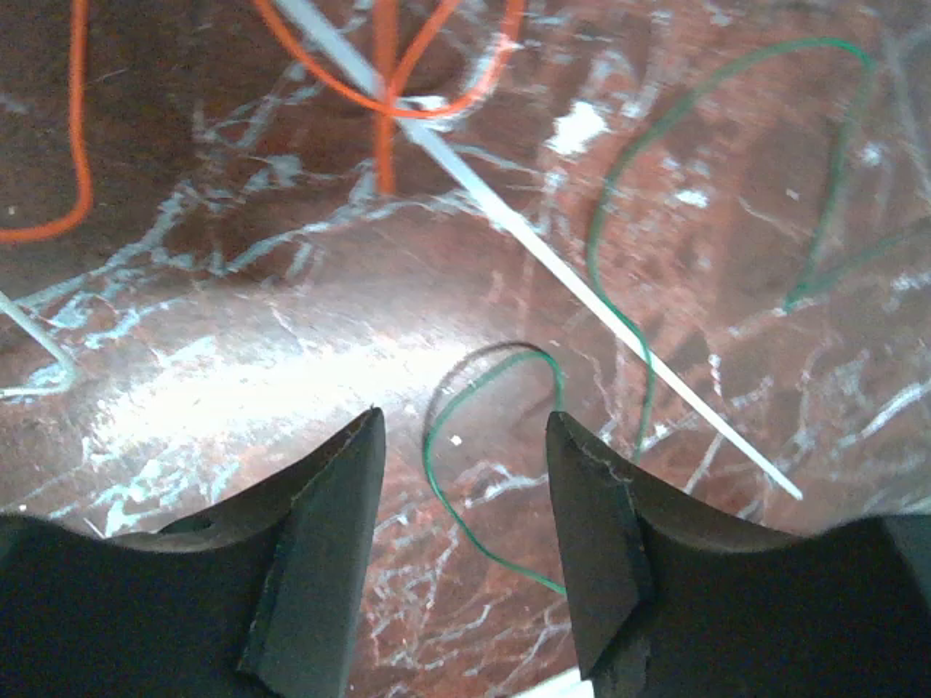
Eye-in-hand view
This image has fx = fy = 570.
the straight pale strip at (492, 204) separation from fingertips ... 7.8 centimeters
